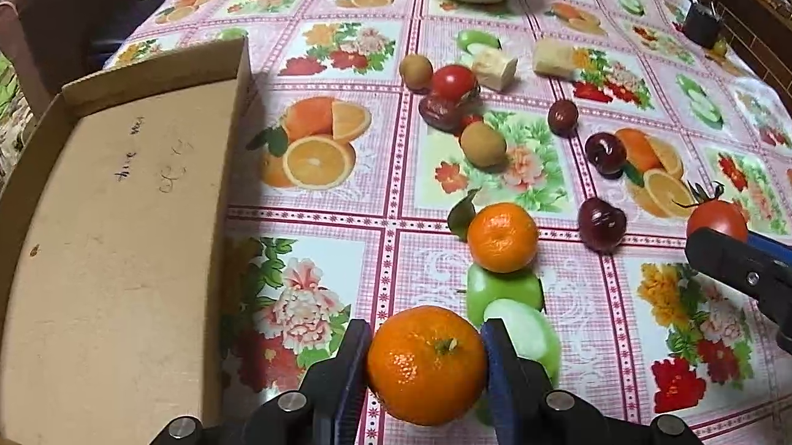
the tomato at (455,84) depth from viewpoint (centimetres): 24
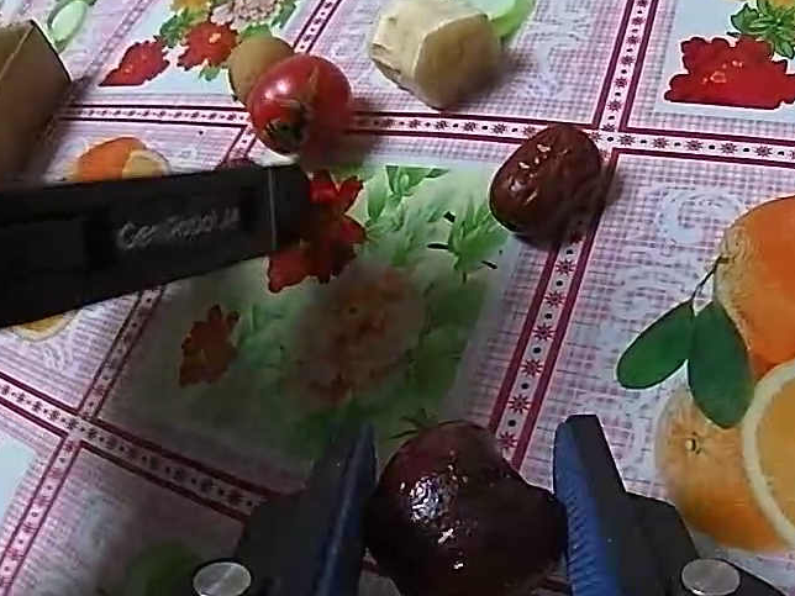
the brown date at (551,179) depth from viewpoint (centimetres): 18
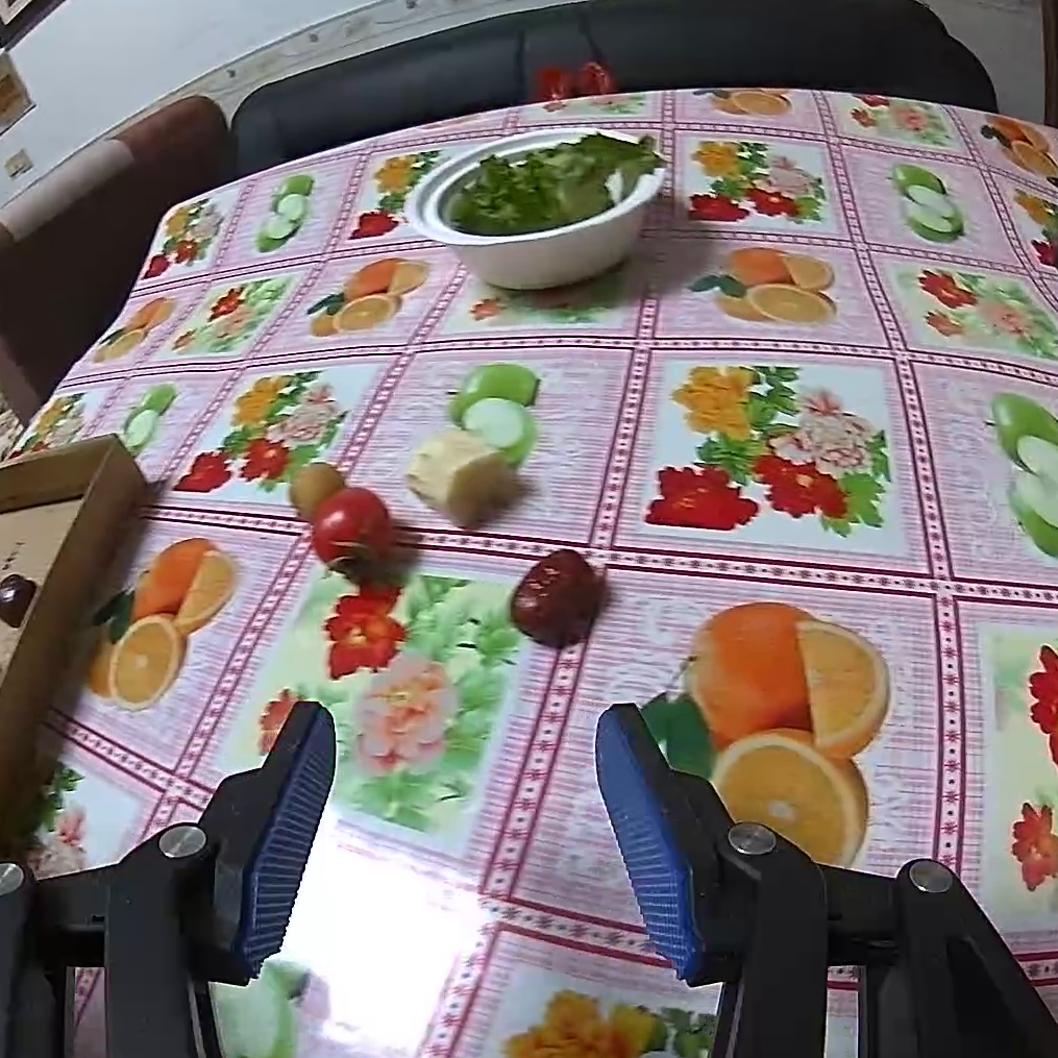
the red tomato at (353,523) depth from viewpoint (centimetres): 23
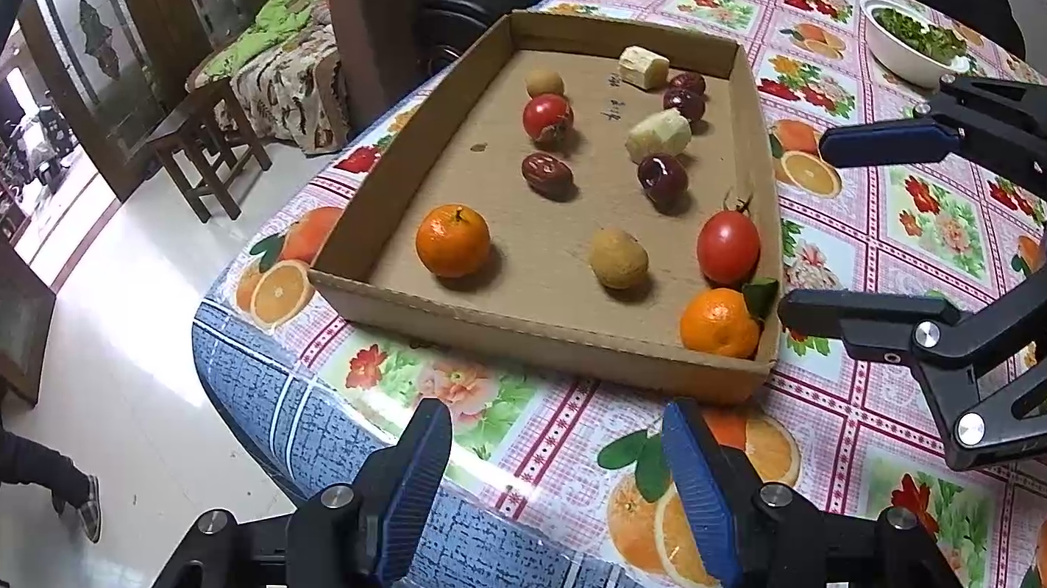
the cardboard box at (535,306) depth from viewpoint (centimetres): 21
